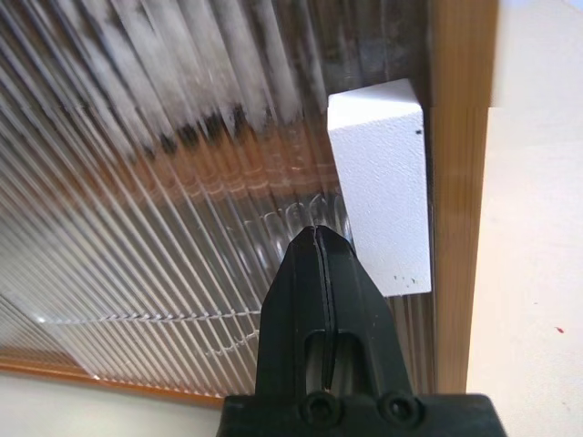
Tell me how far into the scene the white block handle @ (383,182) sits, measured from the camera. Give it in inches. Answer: 3.2 inches
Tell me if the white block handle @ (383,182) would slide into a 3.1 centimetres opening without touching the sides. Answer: yes
